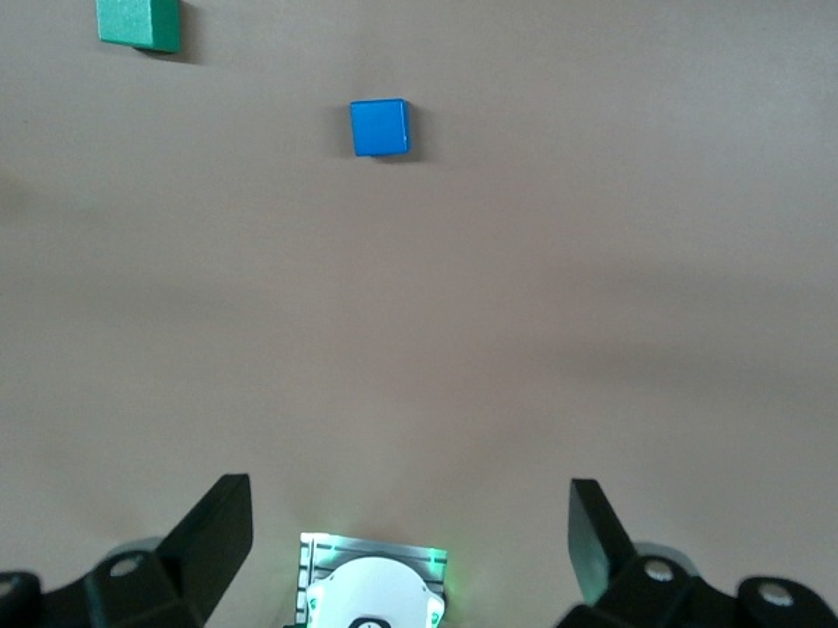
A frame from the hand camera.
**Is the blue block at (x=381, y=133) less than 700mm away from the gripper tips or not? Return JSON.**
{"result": true}

